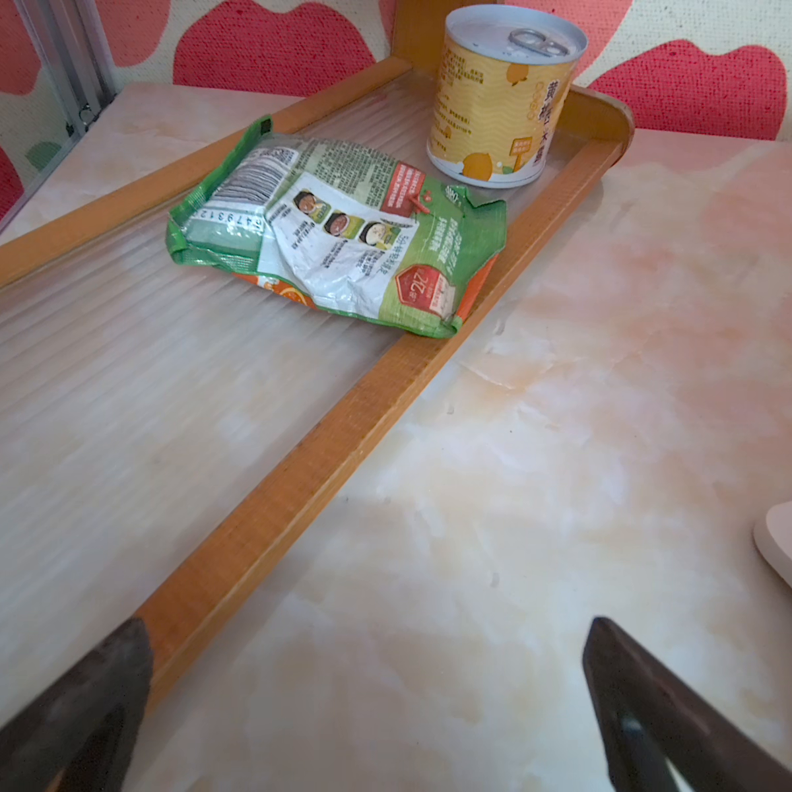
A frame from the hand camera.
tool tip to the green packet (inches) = 6
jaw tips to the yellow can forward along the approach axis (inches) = 8
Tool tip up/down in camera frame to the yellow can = up
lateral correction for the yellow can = right
